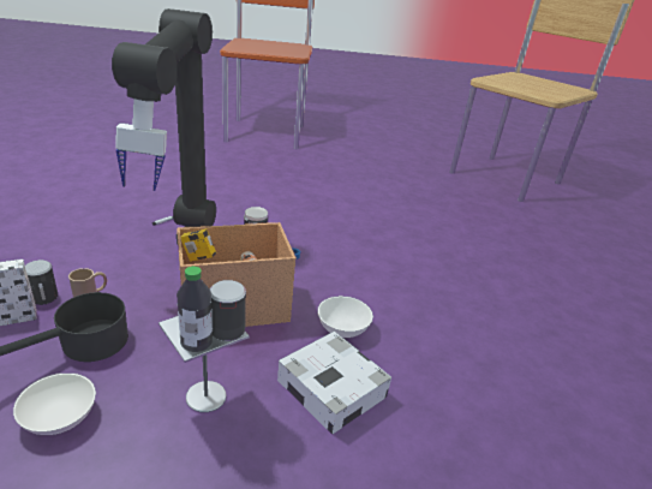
the box at (333,381) depth estimate - 1.16 m.
distance the bowl at (345,316) to the box at (333,381) - 0.33 m.
distance from the spot at pixel (279,287) to the spot at pixel (90,351) - 0.50 m.
depth at the spot at pixel (279,287) - 1.36 m.
depth at the bowl at (345,316) - 1.47 m.
lens-to-spot at pixel (27,403) distance - 1.06 m.
